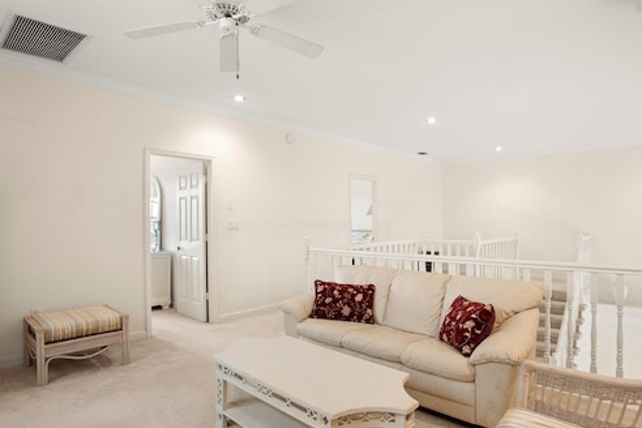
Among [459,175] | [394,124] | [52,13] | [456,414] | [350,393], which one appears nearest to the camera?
[350,393]

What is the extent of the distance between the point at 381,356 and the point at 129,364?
7.50ft

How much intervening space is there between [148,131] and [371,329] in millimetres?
3158

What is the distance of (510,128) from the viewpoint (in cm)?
567

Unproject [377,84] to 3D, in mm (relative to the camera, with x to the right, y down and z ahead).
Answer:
(597, -1348, 3959)

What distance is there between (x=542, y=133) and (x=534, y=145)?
3.16 feet

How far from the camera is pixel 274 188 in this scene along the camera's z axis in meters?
5.35

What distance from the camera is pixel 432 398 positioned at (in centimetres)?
239

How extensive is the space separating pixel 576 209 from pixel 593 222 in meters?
0.36

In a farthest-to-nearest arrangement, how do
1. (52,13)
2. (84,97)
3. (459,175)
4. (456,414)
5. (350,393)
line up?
1. (459,175)
2. (84,97)
3. (52,13)
4. (456,414)
5. (350,393)

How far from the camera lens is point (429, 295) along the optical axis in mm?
2929

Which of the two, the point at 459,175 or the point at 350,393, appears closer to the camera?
the point at 350,393

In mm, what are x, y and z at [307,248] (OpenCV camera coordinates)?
(-149, 396, 4303)

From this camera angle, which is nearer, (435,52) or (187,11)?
(187,11)

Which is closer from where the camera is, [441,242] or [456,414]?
[456,414]

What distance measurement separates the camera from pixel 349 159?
646 cm

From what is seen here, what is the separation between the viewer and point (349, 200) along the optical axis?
6397 mm

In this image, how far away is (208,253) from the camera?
15.6 ft

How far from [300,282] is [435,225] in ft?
13.6

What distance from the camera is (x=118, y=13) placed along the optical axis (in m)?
2.69

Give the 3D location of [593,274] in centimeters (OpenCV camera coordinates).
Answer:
(197, 44, 267)

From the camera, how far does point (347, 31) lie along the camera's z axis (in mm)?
2880

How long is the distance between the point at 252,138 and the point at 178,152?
105 cm
